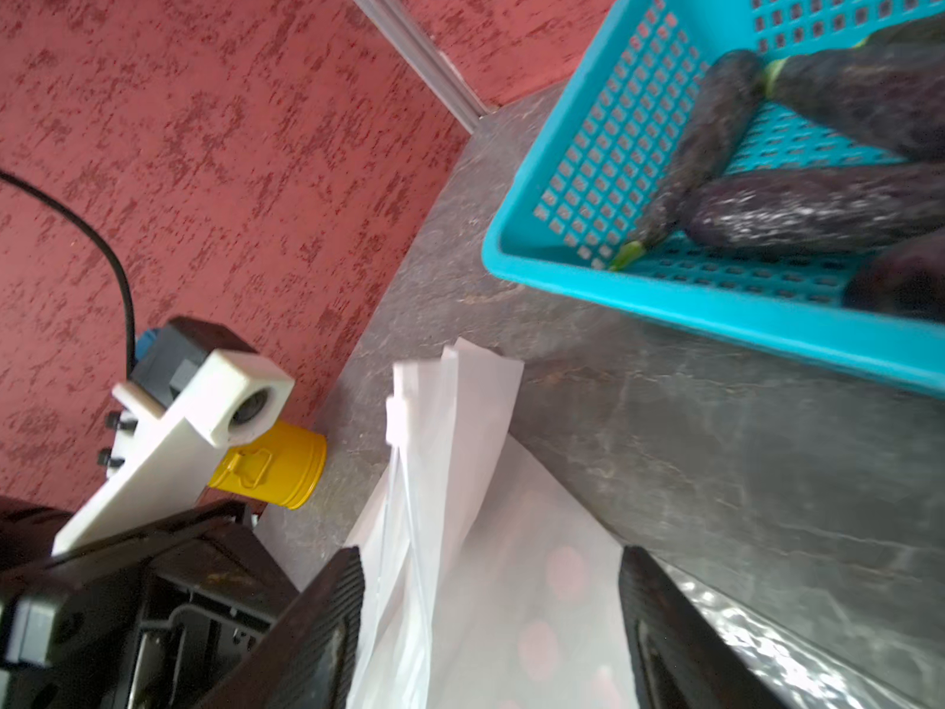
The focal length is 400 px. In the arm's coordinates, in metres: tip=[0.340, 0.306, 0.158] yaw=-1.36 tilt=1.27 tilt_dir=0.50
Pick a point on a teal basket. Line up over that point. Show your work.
Teal basket: pixel (589, 173)
Going straight down, the gripper lands at: (709, 636)
Error right in the picture ≈ 0.027 m (as if seen from straight overhead; perspective puts the point's pixel left of the landing spot)
Error up in the picture ≈ 0.231 m
Picture right, in the arm's axes = (cos(yaw), sin(yaw)) = (cos(-1.36), sin(-1.36)) = (0.209, -0.978)
Picture up, in the arm's axes = (-sin(yaw), cos(yaw)) = (0.978, 0.209)
Move = error right * picture right + error up * picture up = 0.027 * (0.209, -0.978) + 0.231 * (0.978, 0.209) = (0.232, 0.022) m
Target = tip + move = (0.340, 0.306) + (0.232, 0.022) = (0.572, 0.328) m
Distance to move = sqrt(0.232^2 + 0.022^2) = 0.233 m
Lined up to begin with (within 0.02 m)? 0.233 >= 0.02, so no
